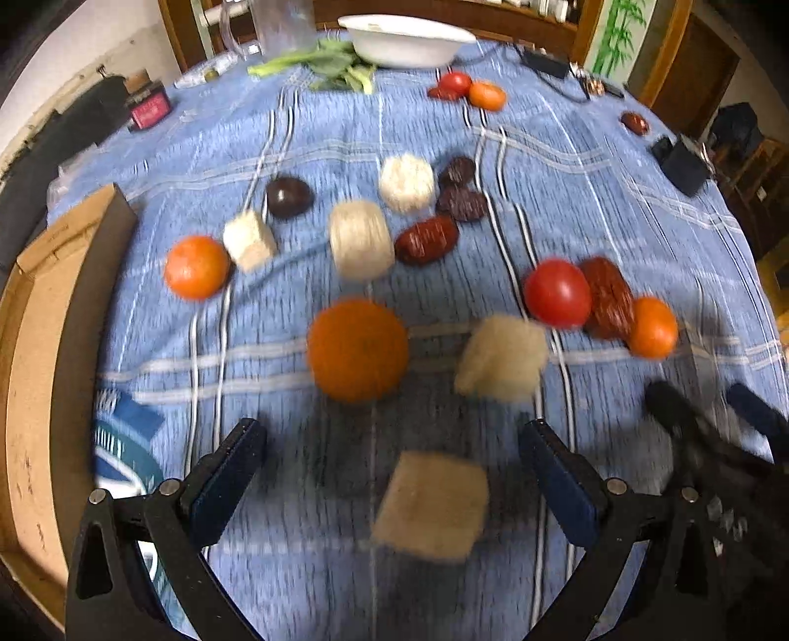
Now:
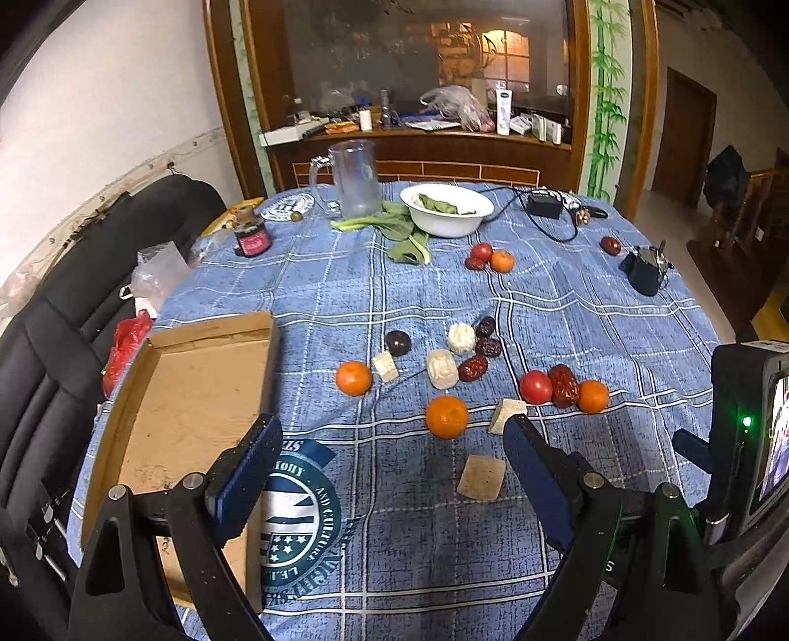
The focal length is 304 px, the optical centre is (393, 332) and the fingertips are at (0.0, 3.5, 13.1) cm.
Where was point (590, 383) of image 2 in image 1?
[651, 302]
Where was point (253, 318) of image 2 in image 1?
[96, 199]
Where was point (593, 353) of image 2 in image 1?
[643, 250]
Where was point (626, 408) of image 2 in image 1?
[692, 358]
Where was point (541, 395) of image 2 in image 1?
[571, 311]
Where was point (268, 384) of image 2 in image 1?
[92, 294]
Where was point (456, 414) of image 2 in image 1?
[373, 349]
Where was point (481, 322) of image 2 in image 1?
[448, 163]
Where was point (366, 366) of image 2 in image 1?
[214, 243]
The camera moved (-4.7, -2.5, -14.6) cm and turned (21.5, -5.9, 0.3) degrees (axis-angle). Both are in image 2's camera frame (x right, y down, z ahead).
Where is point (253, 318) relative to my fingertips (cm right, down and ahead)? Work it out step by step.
Match in image 1: (96, 199)
Lens distortion: too large to triangulate
Depth ≈ 32.2 cm
Right of the camera ≈ -16.0 cm
Down from the camera ≈ -1.5 cm
From the fingertips = (right, down, depth) − fingertips = (-16.0, -1.5, 32.2) − (0.0, 3.5, 13.1) = (-16.0, -5.0, 19.1) cm
Between the fingers? no
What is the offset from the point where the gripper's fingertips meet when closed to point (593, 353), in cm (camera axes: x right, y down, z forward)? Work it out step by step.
Match in image 1: (643, 250)
Lens distortion: too large to triangulate
Depth ≈ 27.5 cm
Right of the camera ≈ 21.5 cm
Down from the camera ≈ 2.3 cm
From the fingertips = (right, down, depth) − fingertips = (21.5, 2.3, 27.5) − (0.0, 3.5, 13.1) = (21.5, -1.2, 14.4) cm
Between the fingers? no
